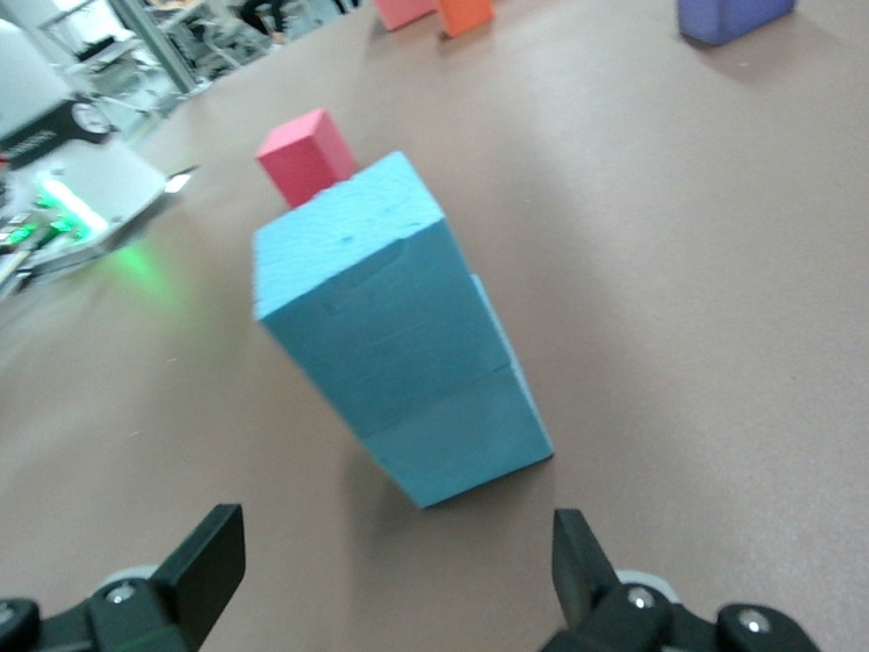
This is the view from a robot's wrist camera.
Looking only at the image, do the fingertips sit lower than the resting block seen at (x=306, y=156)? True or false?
true
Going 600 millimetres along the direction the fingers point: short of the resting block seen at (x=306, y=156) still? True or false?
false
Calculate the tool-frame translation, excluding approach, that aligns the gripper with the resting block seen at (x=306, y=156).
left by 10.3 centimetres and up by 17.6 centimetres
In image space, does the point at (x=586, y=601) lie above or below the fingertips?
below
